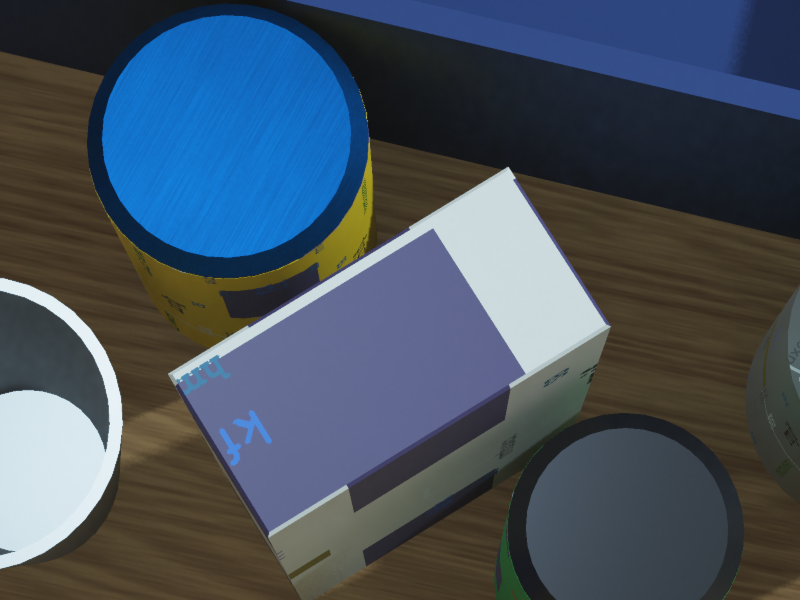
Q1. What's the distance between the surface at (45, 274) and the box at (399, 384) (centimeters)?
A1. 21.3 centimeters

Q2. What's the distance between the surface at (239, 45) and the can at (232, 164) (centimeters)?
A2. 2.9 centimeters

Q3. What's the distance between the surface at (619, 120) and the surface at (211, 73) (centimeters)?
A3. 10.6 centimeters

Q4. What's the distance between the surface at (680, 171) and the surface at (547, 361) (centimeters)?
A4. 15.8 centimeters

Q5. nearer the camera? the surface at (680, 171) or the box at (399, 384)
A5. the box at (399, 384)

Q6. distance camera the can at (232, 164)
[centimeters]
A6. 66.9 centimeters

